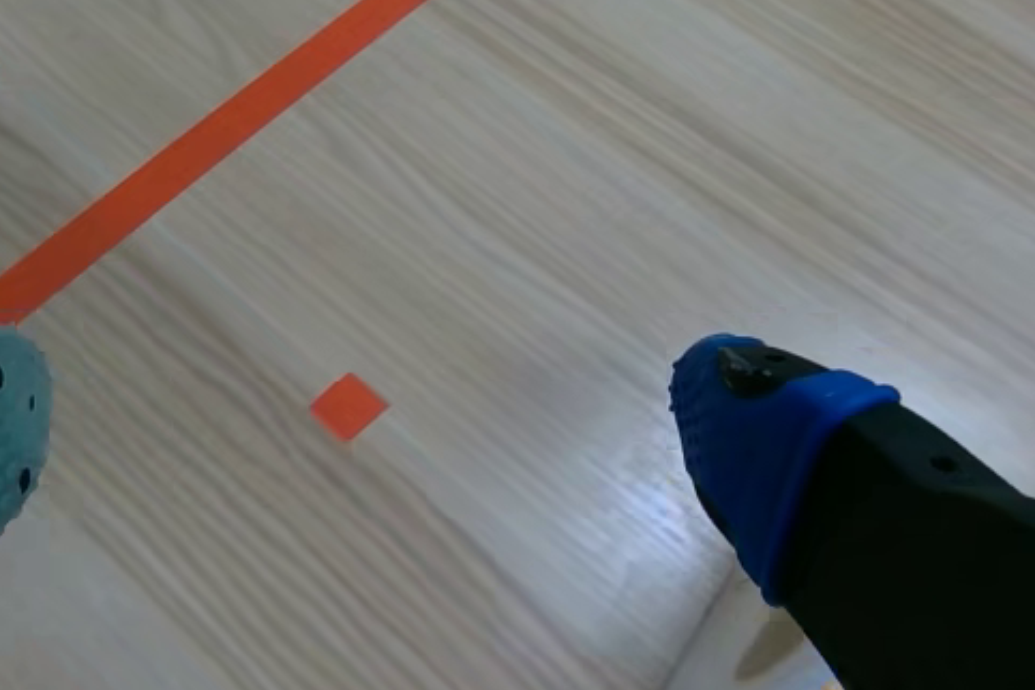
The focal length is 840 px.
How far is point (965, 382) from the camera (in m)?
0.303
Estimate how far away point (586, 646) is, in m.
0.258
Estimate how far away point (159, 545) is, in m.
0.263
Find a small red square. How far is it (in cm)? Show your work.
Position in the image: (348, 406)
Opposite edges: (327, 428), (368, 387)
Size in the image = sqrt((368 - 327)^2 + (428 - 387)^2) = 58 px
True size ≈ 2.0 cm
Distance from the camera = focal length * true size / size in the image = 840 * 2.0 / 58 = 29.0 cm
